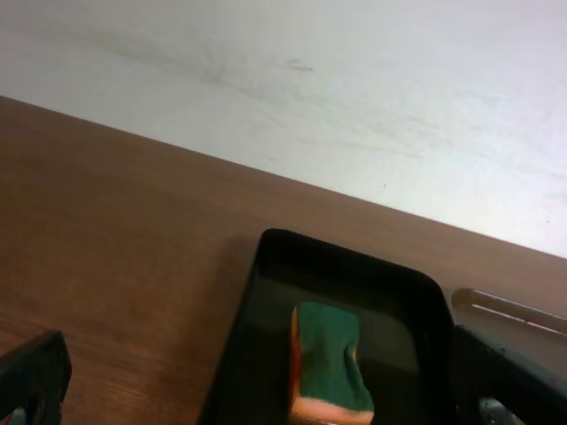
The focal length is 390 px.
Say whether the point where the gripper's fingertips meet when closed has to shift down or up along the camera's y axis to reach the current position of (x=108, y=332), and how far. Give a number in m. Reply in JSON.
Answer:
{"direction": "down", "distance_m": 0.058}

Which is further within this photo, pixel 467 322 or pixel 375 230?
pixel 375 230

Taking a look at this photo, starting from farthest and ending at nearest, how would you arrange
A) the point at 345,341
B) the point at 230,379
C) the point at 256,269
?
the point at 256,269, the point at 345,341, the point at 230,379

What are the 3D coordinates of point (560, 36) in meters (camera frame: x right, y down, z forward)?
(0.364, -0.233, 0.521)

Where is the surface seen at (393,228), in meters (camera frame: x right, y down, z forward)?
(0.164, 0.024, 0.584)

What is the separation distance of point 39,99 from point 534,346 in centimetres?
78.6

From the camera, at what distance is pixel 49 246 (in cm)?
34.4

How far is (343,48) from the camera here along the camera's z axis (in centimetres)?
54.9

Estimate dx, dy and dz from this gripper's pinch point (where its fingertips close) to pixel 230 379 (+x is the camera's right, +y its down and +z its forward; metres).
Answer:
(-0.033, 0.090, 0.186)

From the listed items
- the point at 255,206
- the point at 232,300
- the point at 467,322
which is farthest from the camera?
the point at 255,206

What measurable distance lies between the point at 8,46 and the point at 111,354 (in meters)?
0.583

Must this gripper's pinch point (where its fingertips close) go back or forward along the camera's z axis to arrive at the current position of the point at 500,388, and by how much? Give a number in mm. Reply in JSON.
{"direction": "back", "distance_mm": 18}

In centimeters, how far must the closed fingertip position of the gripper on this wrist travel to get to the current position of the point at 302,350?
21.1

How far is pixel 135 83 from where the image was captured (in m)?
0.596

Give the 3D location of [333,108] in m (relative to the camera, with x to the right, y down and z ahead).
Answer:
(0.075, -0.159, 0.588)

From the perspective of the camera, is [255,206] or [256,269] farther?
[255,206]

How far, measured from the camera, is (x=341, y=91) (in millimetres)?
576

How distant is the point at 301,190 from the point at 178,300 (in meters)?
0.321

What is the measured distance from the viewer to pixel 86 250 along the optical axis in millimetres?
355

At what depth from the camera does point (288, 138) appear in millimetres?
615

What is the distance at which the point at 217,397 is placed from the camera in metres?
0.265

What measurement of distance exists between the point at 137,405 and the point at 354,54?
1.661 feet

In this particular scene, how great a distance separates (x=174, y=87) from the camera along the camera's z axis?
1.951 feet

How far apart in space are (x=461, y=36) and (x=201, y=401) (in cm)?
54.6

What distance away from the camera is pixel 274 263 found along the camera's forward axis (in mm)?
413

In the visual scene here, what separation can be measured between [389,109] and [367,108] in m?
0.031

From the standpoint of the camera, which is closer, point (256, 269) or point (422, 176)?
point (256, 269)
